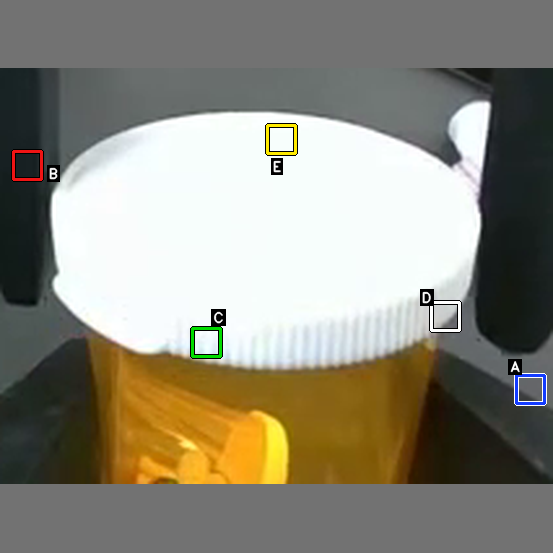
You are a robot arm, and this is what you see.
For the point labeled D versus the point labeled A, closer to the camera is the point labeled D.
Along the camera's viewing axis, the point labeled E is 10.2 centimeters out.
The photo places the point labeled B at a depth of 8.7 centimeters.
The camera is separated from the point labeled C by 7.4 centimeters.
